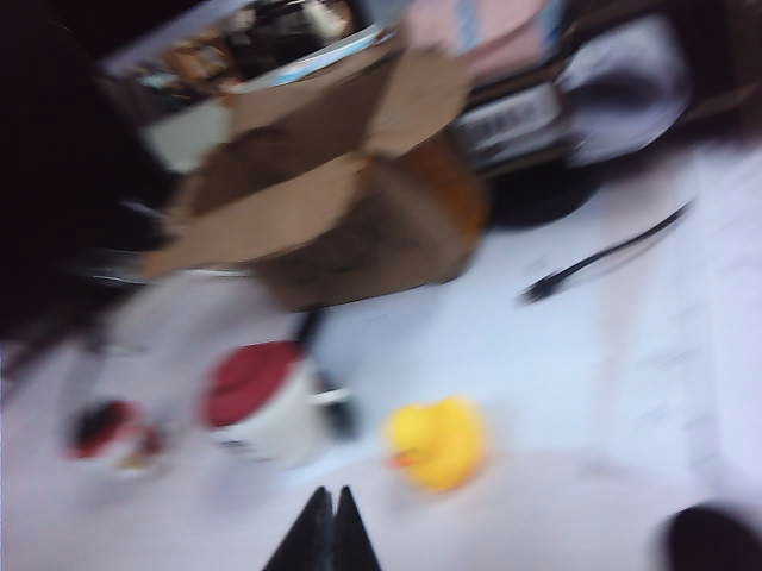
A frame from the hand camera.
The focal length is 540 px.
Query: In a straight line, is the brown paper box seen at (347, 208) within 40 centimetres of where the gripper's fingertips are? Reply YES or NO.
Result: YES
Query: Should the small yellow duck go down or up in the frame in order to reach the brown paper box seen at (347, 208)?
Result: up
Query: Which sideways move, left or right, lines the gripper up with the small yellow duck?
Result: right
